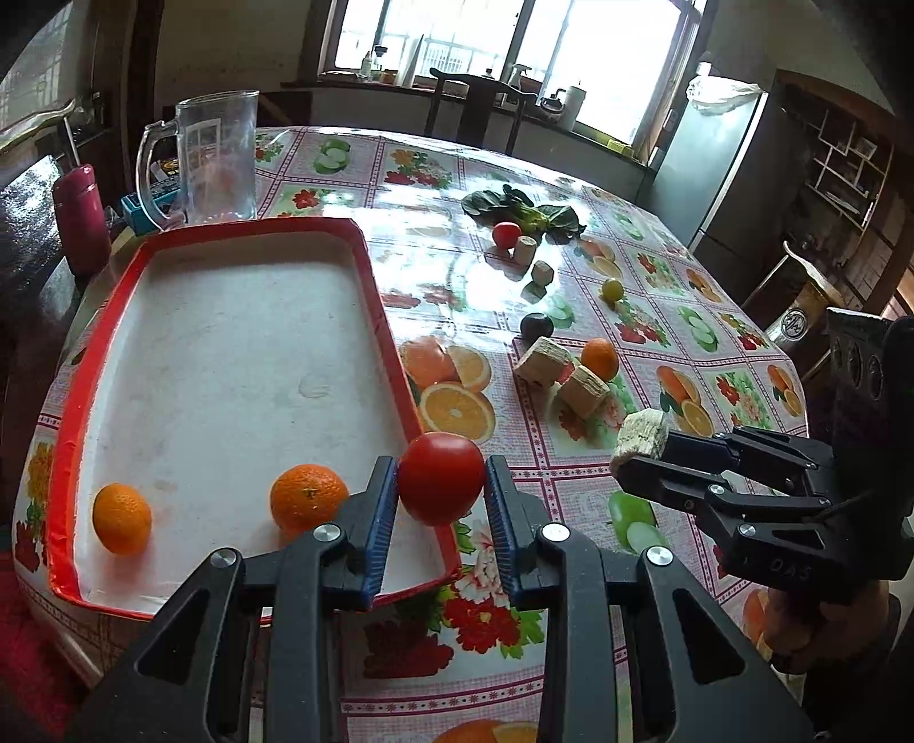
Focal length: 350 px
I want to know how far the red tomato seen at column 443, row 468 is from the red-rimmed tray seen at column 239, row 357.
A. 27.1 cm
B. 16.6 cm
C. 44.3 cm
B
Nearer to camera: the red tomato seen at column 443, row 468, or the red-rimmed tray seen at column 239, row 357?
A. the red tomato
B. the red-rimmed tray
A
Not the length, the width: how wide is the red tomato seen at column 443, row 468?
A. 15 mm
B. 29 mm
B
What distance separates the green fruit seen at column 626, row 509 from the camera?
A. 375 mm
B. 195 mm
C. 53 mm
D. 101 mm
B
